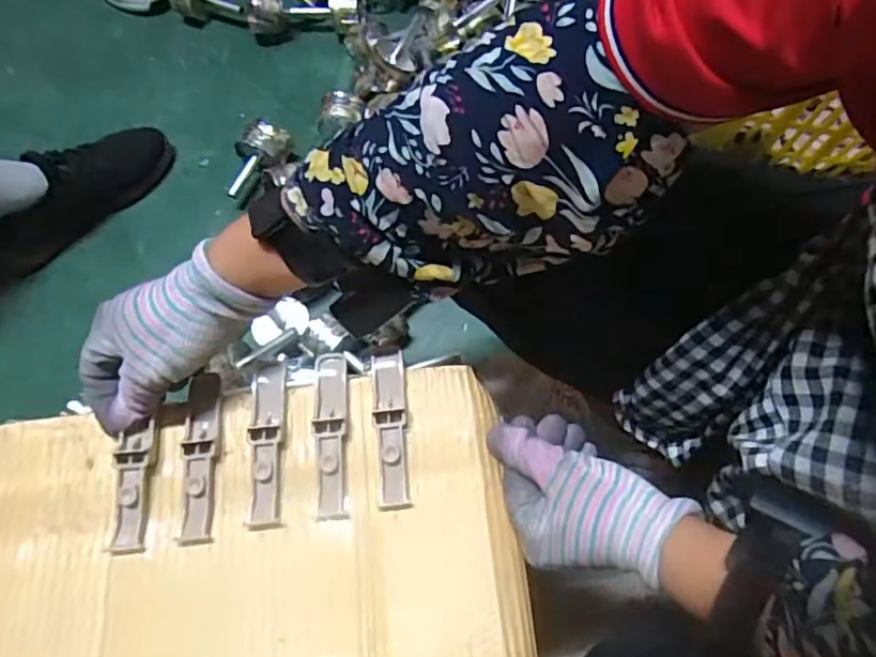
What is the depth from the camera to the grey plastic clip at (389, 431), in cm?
38.7
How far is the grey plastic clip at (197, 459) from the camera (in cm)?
38.1
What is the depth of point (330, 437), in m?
0.379
